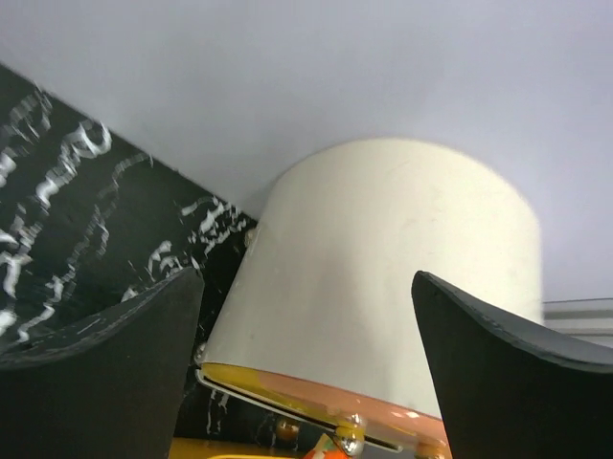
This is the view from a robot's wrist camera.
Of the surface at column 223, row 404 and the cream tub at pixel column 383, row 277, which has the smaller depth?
the cream tub at pixel column 383, row 277
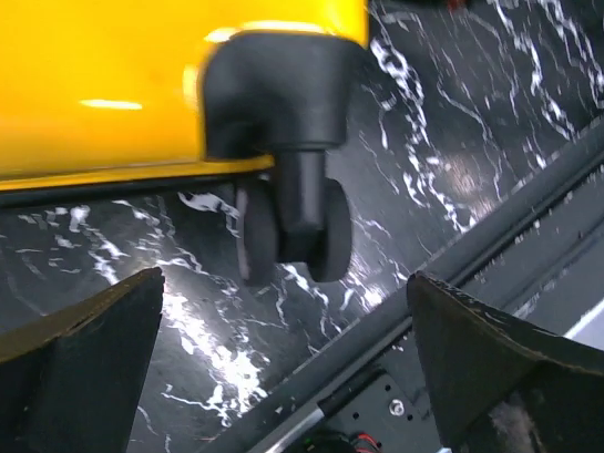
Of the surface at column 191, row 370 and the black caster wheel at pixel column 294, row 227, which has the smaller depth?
the black caster wheel at pixel column 294, row 227
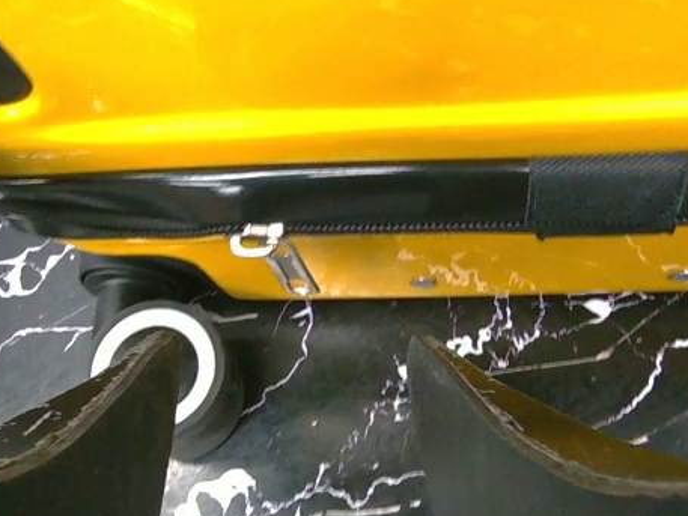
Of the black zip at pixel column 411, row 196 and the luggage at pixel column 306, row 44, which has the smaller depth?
the luggage
